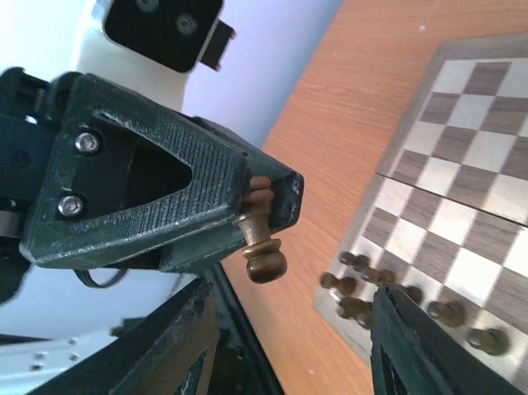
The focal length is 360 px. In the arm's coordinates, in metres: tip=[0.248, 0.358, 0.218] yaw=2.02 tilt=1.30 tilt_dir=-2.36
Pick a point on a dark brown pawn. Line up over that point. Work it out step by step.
Dark brown pawn: at (490, 340)
Where the gripper would land: (297, 295)
Gap right in the picture ~ -0.022 m (measured parallel to the ground, though from here the point appears right of the landing spot)
Gap up in the picture ~ 0.016 m (measured parallel to the ground, though from here the point appears below the landing spot)
Picture right, in the arm's axes = (cos(yaw), sin(yaw)) = (cos(2.02), sin(2.02)) = (-0.434, 0.901)
Picture up, in the arm's axes = (-sin(yaw), cos(yaw)) = (-0.901, -0.434)
Move = gap right * picture right + gap up * picture up = -0.022 * (-0.434, 0.901) + 0.016 * (-0.901, -0.434) = (-0.005, -0.027) m
New position = tip + move = (0.248, 0.358) + (-0.005, -0.027) = (0.243, 0.331) m
Length of the move = sqrt((-0.005)**2 + (-0.027)**2) = 0.027 m
Lined up to begin with (within 0.02 m)? 0.027 >= 0.02, so no
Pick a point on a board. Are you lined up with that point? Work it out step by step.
Board: at (470, 211)
Where the gripper would land: (297, 295)
Gap right in the picture ~ -0.014 m (measured parallel to the ground, though from here the point appears right of the landing spot)
Gap up in the picture ~ 0.104 m
Picture right, in the arm's axes = (cos(yaw), sin(yaw)) = (cos(2.02), sin(2.02)) = (-0.434, 0.901)
Picture up, in the arm's axes = (-sin(yaw), cos(yaw)) = (-0.901, -0.434)
Move = gap right * picture right + gap up * picture up = -0.014 * (-0.434, 0.901) + 0.104 * (-0.901, -0.434) = (-0.088, -0.058) m
New position = tip + move = (0.248, 0.358) + (-0.088, -0.058) = (0.160, 0.300) m
Length of the move = sqrt((-0.088)**2 + (-0.058)**2) = 0.105 m
Lined up (within 0.02 m)? 0.105 >= 0.02, so no
